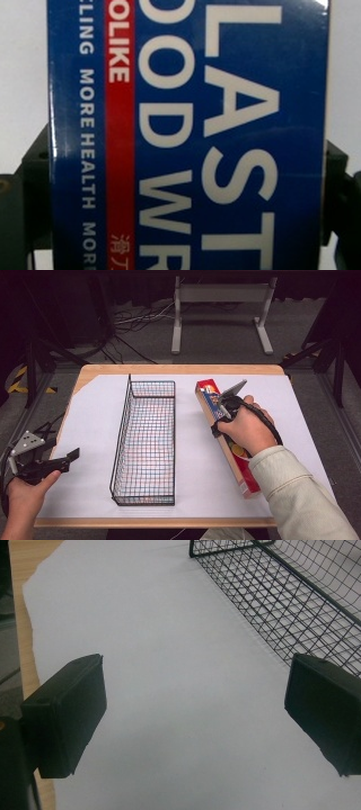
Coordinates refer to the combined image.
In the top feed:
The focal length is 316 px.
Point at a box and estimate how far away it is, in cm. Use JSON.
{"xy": [184, 74], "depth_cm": 5.3}
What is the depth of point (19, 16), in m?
0.178
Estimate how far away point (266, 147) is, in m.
0.054
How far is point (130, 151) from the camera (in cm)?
5.4
